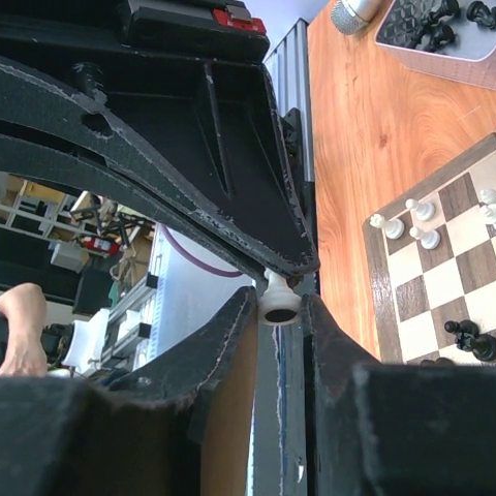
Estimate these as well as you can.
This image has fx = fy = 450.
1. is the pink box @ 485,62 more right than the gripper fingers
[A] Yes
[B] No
[A]
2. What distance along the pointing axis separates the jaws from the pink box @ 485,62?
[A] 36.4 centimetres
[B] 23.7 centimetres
[B]
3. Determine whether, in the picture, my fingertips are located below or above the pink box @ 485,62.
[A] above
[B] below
[B]
